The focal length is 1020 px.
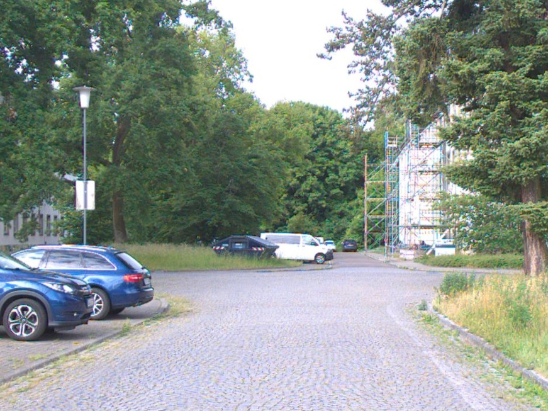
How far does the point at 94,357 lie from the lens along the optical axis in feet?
47.6

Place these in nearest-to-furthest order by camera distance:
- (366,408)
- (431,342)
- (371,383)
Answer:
(366,408) < (371,383) < (431,342)

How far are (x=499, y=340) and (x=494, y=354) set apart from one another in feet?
2.11

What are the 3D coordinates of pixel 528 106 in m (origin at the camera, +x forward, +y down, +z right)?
(27.19, -2.57, 6.88)

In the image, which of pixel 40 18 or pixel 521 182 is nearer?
pixel 521 182

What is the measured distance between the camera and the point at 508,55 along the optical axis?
28.1 metres

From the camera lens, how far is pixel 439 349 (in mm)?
15082

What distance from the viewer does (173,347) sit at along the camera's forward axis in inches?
604

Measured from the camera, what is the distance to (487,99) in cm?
2761

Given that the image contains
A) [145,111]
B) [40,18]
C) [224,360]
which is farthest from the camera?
[145,111]

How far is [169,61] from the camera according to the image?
7338cm

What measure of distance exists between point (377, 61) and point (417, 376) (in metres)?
23.0

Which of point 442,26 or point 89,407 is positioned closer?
point 89,407

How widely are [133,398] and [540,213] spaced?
19.2 metres

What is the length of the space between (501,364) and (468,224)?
1840 inches

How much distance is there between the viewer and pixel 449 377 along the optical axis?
38.9ft

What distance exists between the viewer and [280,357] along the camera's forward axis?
44.4 feet

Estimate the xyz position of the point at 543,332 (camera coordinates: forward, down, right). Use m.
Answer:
(14.02, 1.70, 3.79)

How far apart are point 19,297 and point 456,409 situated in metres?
8.99

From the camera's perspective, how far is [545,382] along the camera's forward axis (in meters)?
11.0

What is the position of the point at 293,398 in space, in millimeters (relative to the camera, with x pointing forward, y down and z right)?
(9851, 1792, 189)

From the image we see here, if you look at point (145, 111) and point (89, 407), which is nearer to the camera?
point (89, 407)

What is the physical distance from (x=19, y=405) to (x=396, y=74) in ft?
73.9
